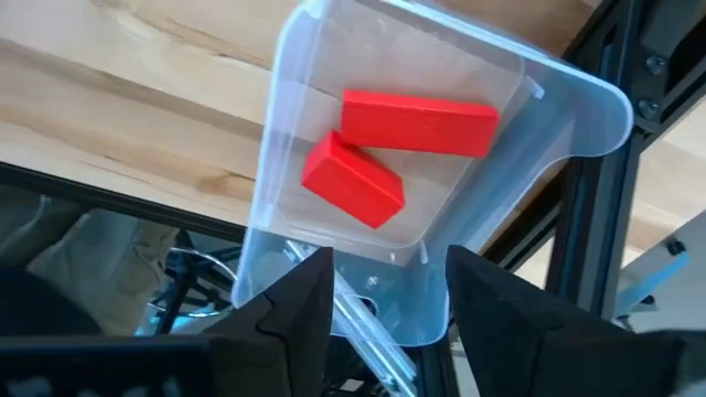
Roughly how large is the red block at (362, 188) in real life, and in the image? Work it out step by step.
True size ≈ 6.5 cm
Edges: (310, 152), (396, 212)
Size in pixels = √((396 − 310)² + (212 − 152)²) = 105 px
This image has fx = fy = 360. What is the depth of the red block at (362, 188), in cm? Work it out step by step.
Distance from the camera = focal length × true size ÷ size in pixels = 360 × 6.5 ÷ 105 = 22.3 cm
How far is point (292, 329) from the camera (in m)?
0.062
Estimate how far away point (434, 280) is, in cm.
26.5
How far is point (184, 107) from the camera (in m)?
0.218
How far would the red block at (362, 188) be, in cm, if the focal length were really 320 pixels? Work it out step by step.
Distance from the camera = focal length × true size ÷ size in pixels = 320 × 6.5 ÷ 105 = 19.8 cm
